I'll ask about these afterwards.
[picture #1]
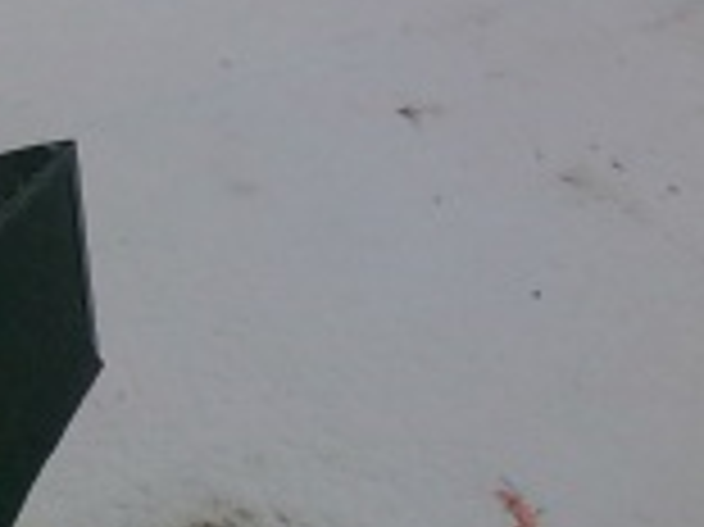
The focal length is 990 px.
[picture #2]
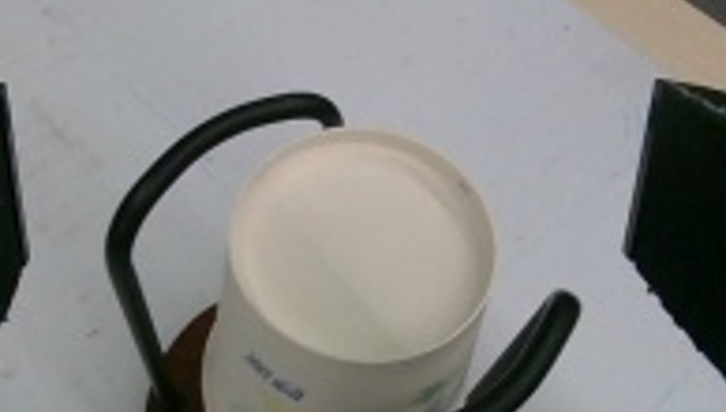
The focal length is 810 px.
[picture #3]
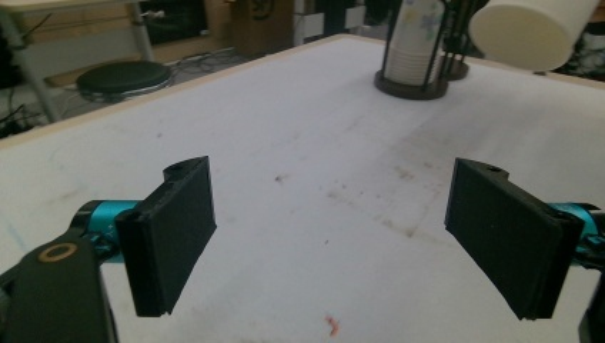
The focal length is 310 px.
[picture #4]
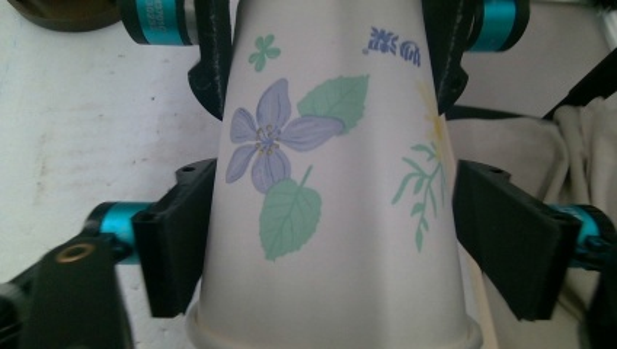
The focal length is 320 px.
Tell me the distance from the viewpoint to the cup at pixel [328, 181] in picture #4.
0.060 meters
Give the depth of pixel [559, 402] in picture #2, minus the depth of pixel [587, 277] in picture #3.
0.097 meters
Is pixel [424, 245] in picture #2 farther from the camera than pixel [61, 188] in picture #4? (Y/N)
N
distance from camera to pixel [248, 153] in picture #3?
0.315 meters
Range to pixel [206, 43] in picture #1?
0.304 meters
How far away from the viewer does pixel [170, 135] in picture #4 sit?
0.211 meters
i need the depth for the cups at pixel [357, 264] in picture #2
0.156 meters
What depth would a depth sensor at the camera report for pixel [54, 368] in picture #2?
0.277 meters
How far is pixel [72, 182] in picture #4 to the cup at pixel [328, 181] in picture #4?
0.203 meters
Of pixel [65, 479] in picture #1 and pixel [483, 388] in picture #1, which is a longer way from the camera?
pixel [483, 388] in picture #1
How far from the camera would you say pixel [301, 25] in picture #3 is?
2.198 meters
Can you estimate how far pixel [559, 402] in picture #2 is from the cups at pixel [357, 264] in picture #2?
0.165 meters
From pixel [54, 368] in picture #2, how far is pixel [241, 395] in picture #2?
0.126 meters
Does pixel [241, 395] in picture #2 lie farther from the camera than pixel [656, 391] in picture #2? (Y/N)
N
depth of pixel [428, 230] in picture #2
0.163 meters
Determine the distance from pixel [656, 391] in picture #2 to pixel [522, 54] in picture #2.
0.162 meters
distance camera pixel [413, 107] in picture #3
0.410 meters
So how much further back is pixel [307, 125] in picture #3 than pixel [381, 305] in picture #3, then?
0.186 meters
